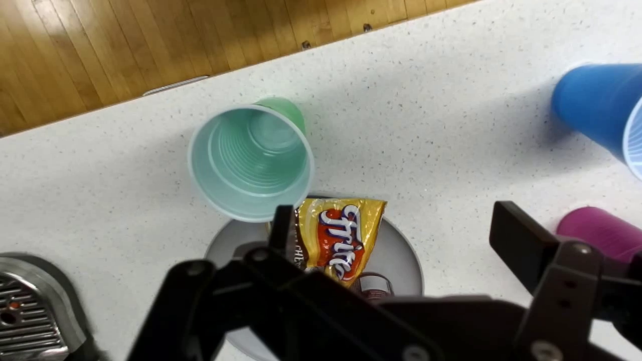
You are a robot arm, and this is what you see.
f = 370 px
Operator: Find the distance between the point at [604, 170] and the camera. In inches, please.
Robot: I'd estimate 15.0 inches.
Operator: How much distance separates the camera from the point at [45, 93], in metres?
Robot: 1.251 metres or so.
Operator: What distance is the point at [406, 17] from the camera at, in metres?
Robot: It's roughly 1.129 metres from the lens.
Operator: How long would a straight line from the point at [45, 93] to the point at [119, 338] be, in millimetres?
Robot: I get 1130 millimetres.
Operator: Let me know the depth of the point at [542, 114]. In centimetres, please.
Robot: I'd say 36.1 centimetres.
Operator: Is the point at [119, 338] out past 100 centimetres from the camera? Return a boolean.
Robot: False
